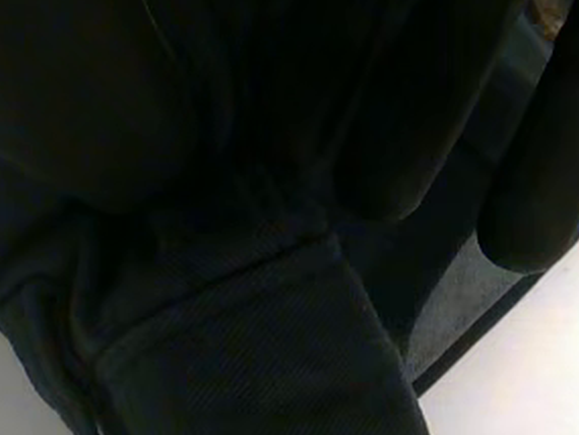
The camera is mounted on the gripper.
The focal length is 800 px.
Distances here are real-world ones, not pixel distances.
**Question:** Determine the distance from pixel <575, 364> to pixel <460, 332>. A rough figure will do.
**Answer:** 0.03m

**Question:** Need depth of pixel <460, 332> from the camera. A rough figure will do.
**Answer:** 0.17m

**Question:** How far does pixel <575, 364> lie from the point of view of this shot? A rough figure will do.
**Answer:** 0.18m

**Question:** What's the camera's distance to pixel <366, 249>? A rough figure will do.
**Answer:** 0.17m

**Question:** Is pixel <569, 364> less than 0.4m from the camera? (Y/N)
**Answer:** Y

